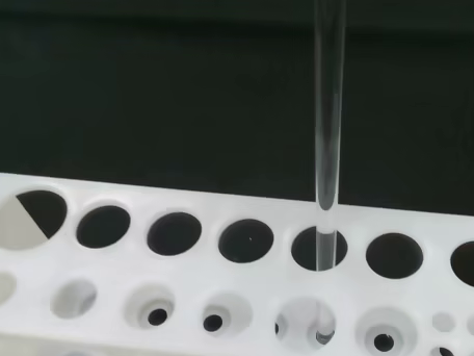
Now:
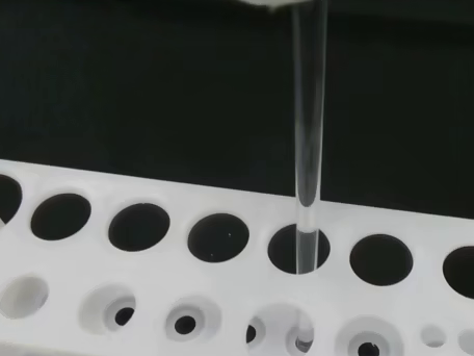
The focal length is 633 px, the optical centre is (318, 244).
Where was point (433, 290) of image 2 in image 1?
[442, 281]
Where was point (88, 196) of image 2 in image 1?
[128, 207]
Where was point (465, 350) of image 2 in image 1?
[473, 333]
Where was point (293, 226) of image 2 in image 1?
[313, 228]
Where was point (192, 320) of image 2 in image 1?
[219, 318]
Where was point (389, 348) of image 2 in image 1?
[402, 338]
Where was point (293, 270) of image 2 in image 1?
[314, 267]
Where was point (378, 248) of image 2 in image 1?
[390, 245]
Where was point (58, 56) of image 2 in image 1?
[82, 76]
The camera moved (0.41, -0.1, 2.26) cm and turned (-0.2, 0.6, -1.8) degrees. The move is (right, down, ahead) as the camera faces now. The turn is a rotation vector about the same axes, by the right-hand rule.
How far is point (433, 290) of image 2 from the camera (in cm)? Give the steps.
Match in image 1: (442, 281)
Lens distortion: small
Without the rotation = (442, 281) rotated by (0.2, -0.6, 1.8) degrees = (434, 282)
Parallax in y = 282 - 290 = -8 px, too small to triangulate
Estimated depth ≈ 20.8 cm
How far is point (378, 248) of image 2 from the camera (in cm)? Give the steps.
Match in image 1: (390, 245)
Lens distortion: small
Without the rotation = (390, 245) rotated by (0.2, -0.6, 1.8) degrees = (383, 245)
Parallax in x = 383 - 378 = 5 px, too small to triangulate
Estimated depth ≈ 30.5 cm
